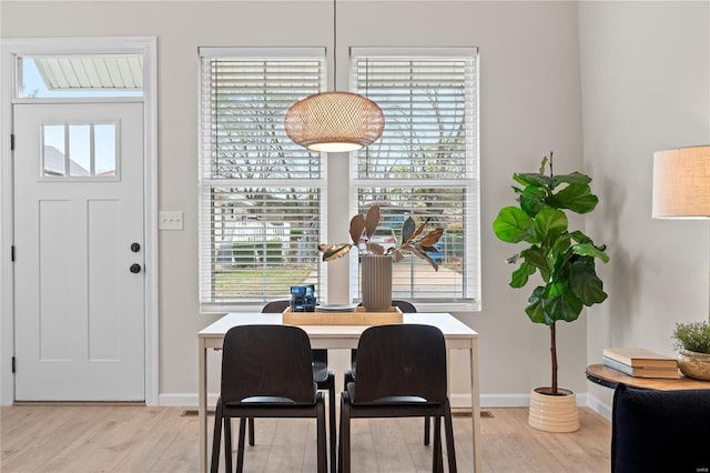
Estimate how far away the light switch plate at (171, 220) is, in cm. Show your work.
Opposite edges: (158, 220), (183, 220)
Real size: about 16.9 cm
Size in pixels = 183 - 158 = 25 px
Focal length: about 590 px
Distance = focal length * real size / size in pixels = 590 * 16.9 / 25 = 398.8 cm
